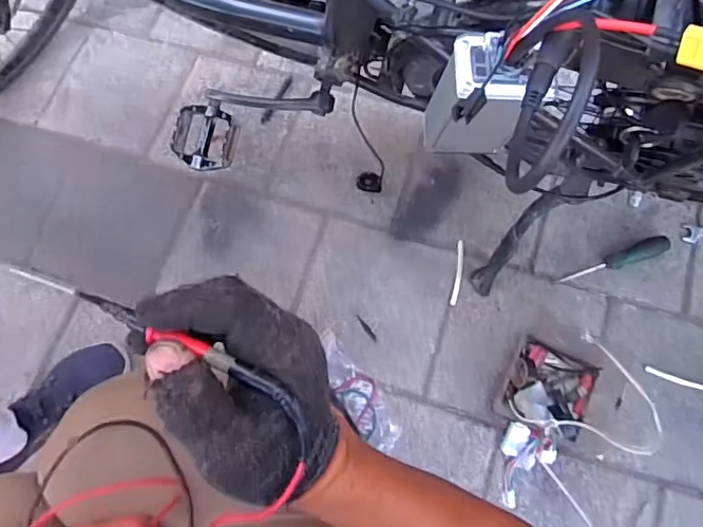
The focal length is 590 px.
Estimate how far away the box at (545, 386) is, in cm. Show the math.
Endpoints: (508, 374), (590, 402)
Actual size ≈ 13.4 cm
Size in pixels = √((590 - 508)² + (402 - 374)²) = 87 px
Depth = focal length × actual size / size in pixels = 590 × 13.4 / 87 = 90.9 cm
